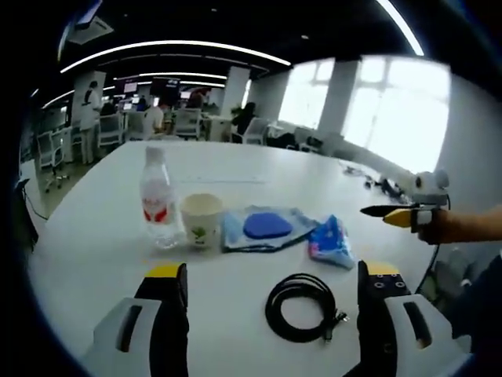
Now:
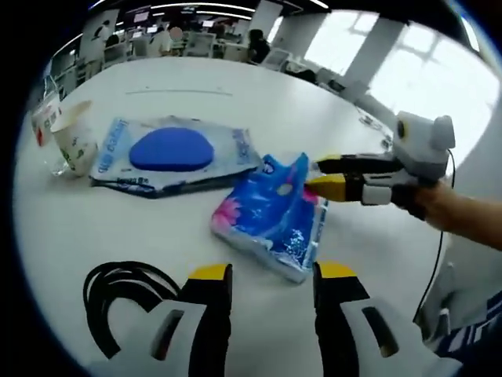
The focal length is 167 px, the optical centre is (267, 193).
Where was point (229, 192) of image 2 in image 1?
[307, 241]
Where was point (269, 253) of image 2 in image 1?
[339, 255]
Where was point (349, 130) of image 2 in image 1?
[341, 187]
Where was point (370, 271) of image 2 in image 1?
[380, 260]
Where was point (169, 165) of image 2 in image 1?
[275, 234]
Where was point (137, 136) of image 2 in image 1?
[241, 219]
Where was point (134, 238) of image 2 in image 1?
[278, 270]
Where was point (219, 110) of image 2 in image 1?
[268, 197]
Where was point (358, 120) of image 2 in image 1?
[341, 173]
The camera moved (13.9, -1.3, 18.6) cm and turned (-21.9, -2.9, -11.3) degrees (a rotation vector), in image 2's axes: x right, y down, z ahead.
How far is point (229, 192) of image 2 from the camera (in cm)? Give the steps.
Same point in image 1: (307, 241)
Lens distortion: small
Corrected for the turn = (307, 241) rotated by (21.9, 2.9, 11.3) degrees = (310, 184)
Shift in x = 310 - 229 = 81 px
Pixels from centre = 310 - 267 = 43 px
Depth = (focal length * move right - pixels from centre * move ahead) / shift = (167 * 13.9 - 43 * 18.6) / 81 = (2321.3 - 799.8) / 81 = 1521.5 / 81 = 18.8 cm
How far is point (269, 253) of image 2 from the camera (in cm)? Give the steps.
Same point in image 1: (339, 255)
Lens distortion: too large to triangulate
Estimated depth ~ 12.2 cm
